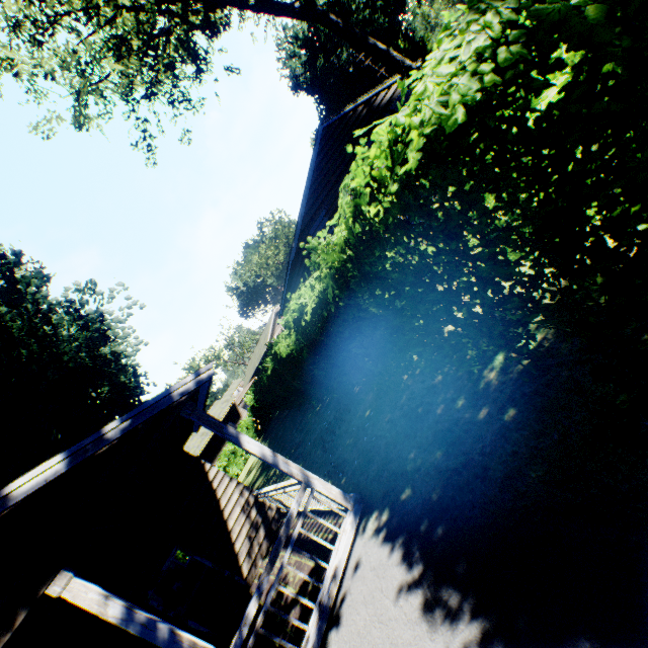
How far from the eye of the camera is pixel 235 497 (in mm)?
9438

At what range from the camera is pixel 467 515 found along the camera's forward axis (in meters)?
3.60

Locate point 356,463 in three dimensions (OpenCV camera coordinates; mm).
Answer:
(724, 3065, 7133)

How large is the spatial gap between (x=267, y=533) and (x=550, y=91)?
1529cm

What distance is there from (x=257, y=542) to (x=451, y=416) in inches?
290

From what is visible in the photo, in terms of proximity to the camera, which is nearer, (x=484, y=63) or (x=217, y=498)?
(x=484, y=63)

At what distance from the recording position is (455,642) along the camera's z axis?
9.61 feet

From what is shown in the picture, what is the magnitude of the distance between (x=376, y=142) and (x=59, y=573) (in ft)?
20.0

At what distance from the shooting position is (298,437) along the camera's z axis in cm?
1456

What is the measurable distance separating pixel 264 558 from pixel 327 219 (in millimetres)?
13086

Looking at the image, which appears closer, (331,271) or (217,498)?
(331,271)

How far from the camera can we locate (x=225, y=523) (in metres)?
9.05

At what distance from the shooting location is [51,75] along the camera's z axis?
15445 mm

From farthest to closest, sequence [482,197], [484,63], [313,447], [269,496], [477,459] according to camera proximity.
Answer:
[313,447] → [269,496] → [477,459] → [482,197] → [484,63]

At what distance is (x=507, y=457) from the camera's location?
3553 mm

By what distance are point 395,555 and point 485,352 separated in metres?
3.15

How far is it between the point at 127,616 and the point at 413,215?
19.0 feet

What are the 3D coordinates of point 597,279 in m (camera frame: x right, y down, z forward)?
(3.22, -0.52, 3.81)

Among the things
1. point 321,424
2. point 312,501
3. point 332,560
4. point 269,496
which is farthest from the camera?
point 321,424

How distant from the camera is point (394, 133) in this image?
8.44 ft

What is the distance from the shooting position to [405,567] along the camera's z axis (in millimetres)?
4016

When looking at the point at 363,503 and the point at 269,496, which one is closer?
the point at 363,503

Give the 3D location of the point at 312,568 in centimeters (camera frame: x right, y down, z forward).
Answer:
(-22, 453, 600)
